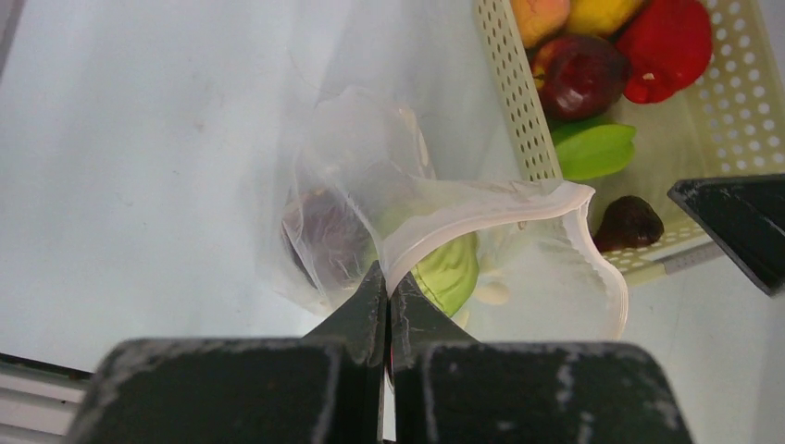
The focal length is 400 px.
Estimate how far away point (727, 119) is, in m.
0.372
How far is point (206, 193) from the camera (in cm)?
35.8
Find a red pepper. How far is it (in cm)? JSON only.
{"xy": [663, 43], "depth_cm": 33.5}
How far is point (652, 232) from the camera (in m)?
0.355
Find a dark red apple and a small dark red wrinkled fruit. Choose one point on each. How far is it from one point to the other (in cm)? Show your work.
Dark red apple: pixel (581, 69), depth ≈ 32.2 cm
Small dark red wrinkled fruit: pixel (630, 227), depth ≈ 35.7 cm
Offset in the image plane ≈ 14.2 cm
Depth offset = 35.7 − 32.2 = 3.5 cm
Total distance = √(offset in the image plane² + depth offset²) = √(14.2² + 3.5²) = 14.6 cm
